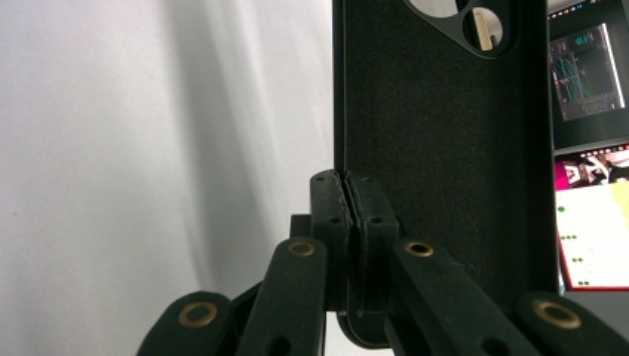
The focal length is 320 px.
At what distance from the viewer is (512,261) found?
0.354 feet

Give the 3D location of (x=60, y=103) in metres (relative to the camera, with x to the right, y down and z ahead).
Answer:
(-0.076, -0.023, 0.096)

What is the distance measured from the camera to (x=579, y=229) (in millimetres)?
1386

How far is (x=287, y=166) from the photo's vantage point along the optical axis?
0.186 m

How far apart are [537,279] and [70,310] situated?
0.144 m

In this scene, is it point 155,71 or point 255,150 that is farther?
point 255,150

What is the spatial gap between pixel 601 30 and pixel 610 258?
955 mm

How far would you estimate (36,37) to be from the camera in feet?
0.309

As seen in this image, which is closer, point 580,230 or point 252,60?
point 252,60

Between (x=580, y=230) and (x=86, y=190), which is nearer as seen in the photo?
(x=86, y=190)

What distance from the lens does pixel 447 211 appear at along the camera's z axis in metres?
0.107

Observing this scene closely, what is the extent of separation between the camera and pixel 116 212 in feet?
0.340

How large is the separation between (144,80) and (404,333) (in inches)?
4.74

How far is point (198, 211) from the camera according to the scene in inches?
5.10

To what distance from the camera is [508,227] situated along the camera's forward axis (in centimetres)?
10.8

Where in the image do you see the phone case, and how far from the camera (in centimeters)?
[445,126], 10.8 centimeters

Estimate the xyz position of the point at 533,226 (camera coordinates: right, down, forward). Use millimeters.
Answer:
(74, 16, 108)

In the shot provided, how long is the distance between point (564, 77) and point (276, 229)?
1.762 meters
